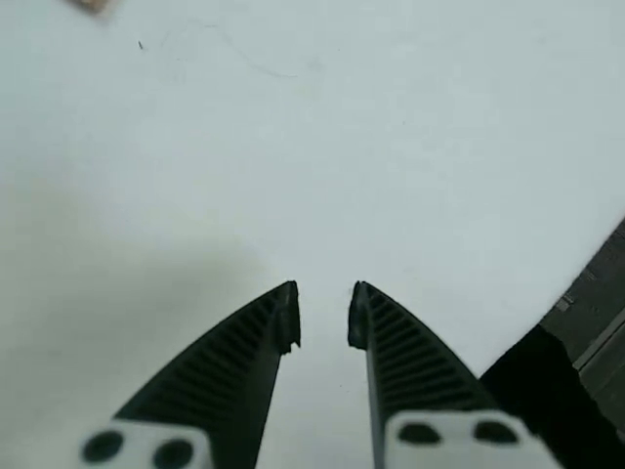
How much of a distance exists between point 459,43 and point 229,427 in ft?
0.55

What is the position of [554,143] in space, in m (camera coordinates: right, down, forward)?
(0.108, -0.037, 0.195)

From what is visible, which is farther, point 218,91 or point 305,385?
point 305,385

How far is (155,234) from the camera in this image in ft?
0.64

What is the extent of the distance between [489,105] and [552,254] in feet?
0.25

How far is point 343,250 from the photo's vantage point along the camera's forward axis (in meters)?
0.20

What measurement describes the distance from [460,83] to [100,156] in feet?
0.50

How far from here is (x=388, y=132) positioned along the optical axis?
18.9 cm

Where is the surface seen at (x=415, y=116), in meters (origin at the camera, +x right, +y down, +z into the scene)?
(0.046, -0.047, 0.188)

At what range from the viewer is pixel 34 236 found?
0.19 m

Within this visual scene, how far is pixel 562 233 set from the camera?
20.6cm

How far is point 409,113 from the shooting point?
0.616 ft

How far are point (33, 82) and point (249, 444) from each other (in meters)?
0.16

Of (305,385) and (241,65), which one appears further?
(305,385)

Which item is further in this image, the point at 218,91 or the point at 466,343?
the point at 466,343

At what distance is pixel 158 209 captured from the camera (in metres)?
0.19

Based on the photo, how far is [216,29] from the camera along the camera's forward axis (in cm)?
17.5

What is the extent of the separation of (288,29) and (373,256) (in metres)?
0.10

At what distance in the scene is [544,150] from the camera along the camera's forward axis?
196 millimetres

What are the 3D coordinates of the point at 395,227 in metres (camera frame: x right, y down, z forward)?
(0.040, -0.001, 0.200)

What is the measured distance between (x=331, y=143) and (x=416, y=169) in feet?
0.13
